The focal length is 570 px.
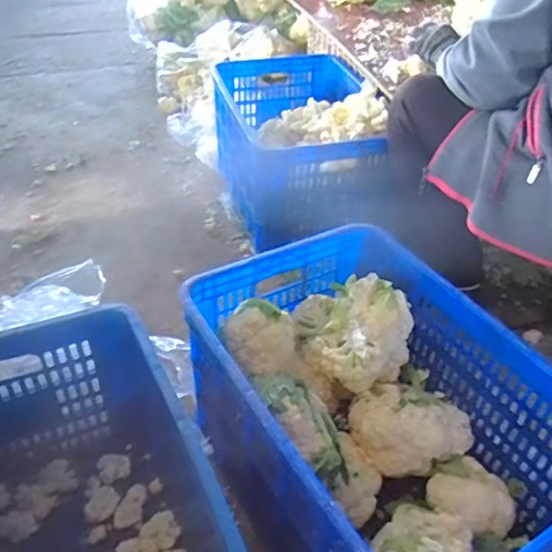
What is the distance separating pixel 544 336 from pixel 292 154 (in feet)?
1.982

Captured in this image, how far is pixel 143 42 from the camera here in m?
2.080

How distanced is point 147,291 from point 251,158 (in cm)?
35.0

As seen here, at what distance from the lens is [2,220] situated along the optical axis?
4.251 ft

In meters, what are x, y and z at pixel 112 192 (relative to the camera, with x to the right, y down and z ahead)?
(-0.397, -0.203, 1.379)

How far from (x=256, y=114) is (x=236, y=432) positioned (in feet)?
3.238

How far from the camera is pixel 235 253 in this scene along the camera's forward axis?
127.5 cm

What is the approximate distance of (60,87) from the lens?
192.4cm

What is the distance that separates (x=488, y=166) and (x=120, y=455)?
2.273 feet

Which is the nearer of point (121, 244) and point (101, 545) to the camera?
point (101, 545)

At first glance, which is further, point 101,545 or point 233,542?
point 101,545

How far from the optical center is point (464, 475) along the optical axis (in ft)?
2.513

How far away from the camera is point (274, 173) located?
3.741 feet

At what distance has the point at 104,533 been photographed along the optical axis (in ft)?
2.493

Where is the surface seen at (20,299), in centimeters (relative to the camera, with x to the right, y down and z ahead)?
(-39.5, 3.6, 87.8)

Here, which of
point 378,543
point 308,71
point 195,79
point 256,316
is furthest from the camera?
point 195,79

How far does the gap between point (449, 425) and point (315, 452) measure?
0.222 m

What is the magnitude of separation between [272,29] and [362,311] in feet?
4.074

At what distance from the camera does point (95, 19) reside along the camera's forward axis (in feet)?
8.030

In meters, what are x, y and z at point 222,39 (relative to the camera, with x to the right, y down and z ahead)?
(-0.161, -0.708, 1.700)

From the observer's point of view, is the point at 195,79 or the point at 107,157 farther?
the point at 195,79

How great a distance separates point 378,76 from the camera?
120.6 centimetres

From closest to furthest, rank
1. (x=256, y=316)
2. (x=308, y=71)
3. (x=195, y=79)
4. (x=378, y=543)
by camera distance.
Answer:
(x=378, y=543)
(x=256, y=316)
(x=308, y=71)
(x=195, y=79)
